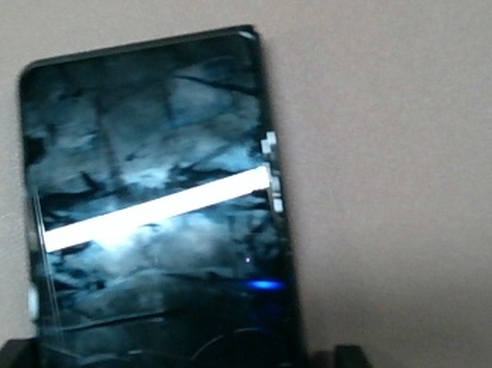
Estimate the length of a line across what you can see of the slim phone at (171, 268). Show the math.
Physical size ≈ 7.0 cm
Edges: (31, 279), (291, 260)
Size in pixels = √((291 - 31)² + (279 - 260)²) = 261 px
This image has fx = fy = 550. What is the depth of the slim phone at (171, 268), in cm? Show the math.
Depth = focal length × physical size / size in pixels = 550 × 7.0 / 261 = 14.8 cm
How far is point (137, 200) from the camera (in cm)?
14.8
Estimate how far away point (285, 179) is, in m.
0.157
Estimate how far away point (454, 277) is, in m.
0.149
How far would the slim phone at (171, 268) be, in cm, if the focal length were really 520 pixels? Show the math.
Depth = focal length × physical size / size in pixels = 520 × 7.0 / 261 = 13.9 cm
